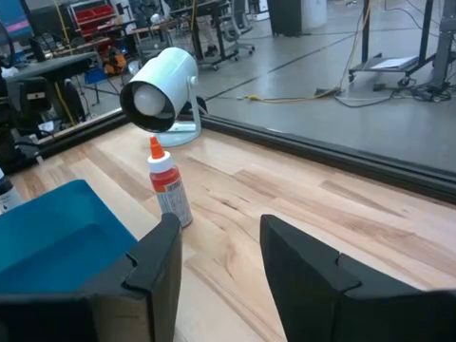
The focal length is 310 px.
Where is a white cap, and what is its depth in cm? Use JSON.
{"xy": [162, 164], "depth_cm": 34.6}
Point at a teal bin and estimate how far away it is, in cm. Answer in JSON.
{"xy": [35, 251], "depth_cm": 41.6}
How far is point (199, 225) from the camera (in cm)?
38.9
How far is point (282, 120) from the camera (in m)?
2.69
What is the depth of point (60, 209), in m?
0.42
